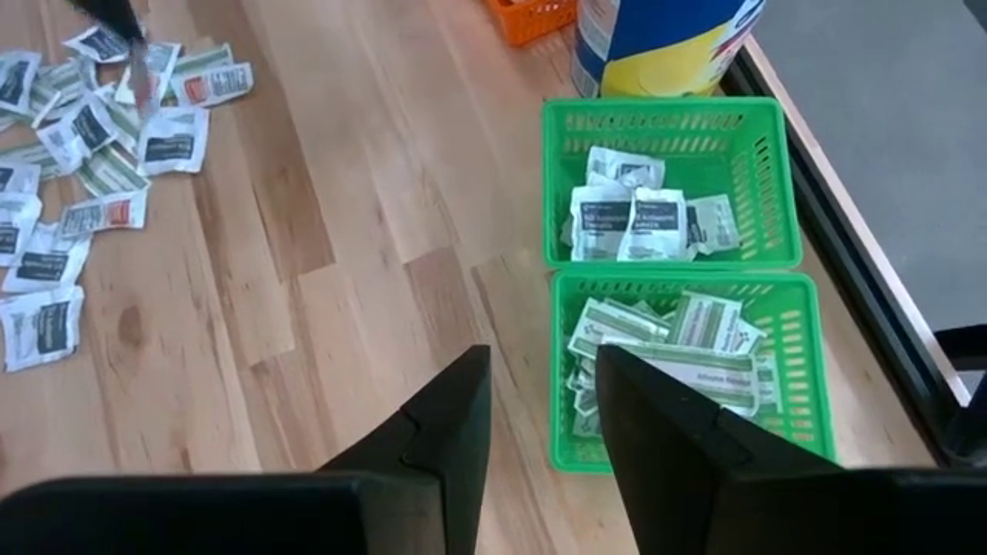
(1) Does the end effector need a leftward or rightward shift to align with the green bins at pixel (x=674, y=292)? Tell me briefly.
Solution: Right!
(2) If we only count the gripper's forward direction, how far is the green bins at pixel (x=674, y=292) from the fingertips, in centimeters? No need to be exact. Tell me briefly.
Solution: 19 centimetres or so.
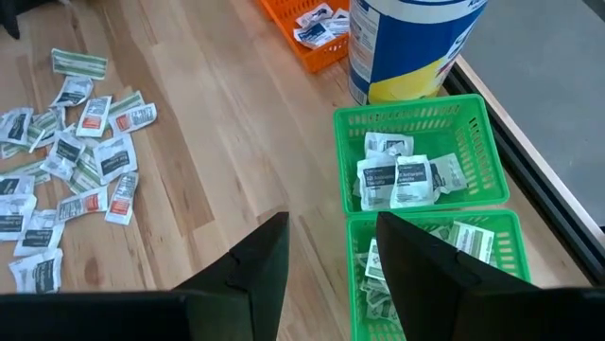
(3) Does the end effector need a leftward or rightward shift to align with the green bins at pixel (x=423, y=170)? Tell me briefly.
Solution: Right!
(4) If we only count the gripper's forward direction, how far is the green bins at pixel (x=423, y=170) from the fingertips, in centimeters? No need to be exact. Tell me briefly.
Solution: 21 centimetres or so.
